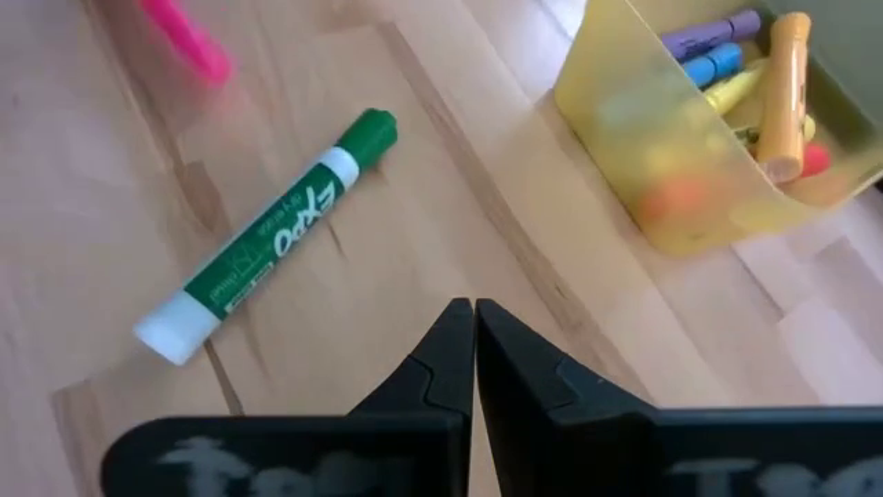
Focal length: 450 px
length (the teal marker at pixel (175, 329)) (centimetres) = 11.7
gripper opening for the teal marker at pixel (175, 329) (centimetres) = 1.6
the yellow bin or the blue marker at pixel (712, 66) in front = yellow bin
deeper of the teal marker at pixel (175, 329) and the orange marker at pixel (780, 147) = orange marker
